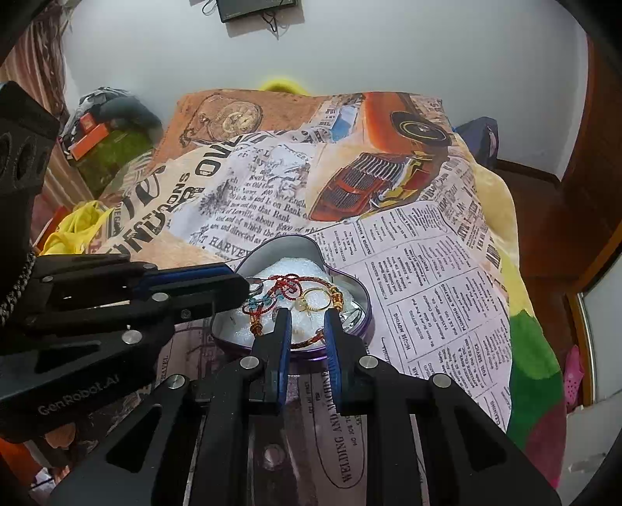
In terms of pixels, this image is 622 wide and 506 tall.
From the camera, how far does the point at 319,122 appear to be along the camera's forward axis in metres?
0.52

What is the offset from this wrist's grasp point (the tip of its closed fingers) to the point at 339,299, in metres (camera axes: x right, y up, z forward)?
(0.021, 0.011, 0.018)

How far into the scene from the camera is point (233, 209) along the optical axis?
9.85 inches

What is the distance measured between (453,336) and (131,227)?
362mm

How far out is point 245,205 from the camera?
0.809 ft

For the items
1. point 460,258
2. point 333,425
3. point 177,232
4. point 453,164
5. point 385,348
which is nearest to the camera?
point 333,425

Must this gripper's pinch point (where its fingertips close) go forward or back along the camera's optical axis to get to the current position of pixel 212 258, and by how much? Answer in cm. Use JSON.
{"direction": "forward", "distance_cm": 9.5}

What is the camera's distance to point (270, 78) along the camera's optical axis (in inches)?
40.53

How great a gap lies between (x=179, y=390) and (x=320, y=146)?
299 mm

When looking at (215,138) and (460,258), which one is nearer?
(460,258)

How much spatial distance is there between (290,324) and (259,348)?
0.03 m

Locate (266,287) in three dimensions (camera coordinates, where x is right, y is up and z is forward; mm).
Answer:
(-26, -21, 169)

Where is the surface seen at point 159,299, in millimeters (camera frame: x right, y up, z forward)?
(-57, -17, 82)

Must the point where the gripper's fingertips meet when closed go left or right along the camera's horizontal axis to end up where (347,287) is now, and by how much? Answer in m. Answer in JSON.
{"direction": "right", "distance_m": 0.027}

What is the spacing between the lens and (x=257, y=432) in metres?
0.11

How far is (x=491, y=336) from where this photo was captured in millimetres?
127

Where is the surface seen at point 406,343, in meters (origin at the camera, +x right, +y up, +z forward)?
(0.068, -0.057, 0.141)

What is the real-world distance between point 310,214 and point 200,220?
0.12 metres

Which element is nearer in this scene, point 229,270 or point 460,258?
point 229,270

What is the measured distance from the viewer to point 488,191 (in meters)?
0.29

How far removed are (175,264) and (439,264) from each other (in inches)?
9.80

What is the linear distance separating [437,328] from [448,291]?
34 millimetres

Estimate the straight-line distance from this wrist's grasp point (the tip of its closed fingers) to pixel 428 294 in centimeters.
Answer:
9.7

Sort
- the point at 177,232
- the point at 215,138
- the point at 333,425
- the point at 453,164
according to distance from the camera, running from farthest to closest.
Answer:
the point at 215,138 > the point at 453,164 > the point at 177,232 > the point at 333,425

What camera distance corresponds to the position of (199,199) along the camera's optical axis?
0.25 metres

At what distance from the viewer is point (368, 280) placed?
0.18 metres

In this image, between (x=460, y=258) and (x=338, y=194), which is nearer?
(x=460, y=258)
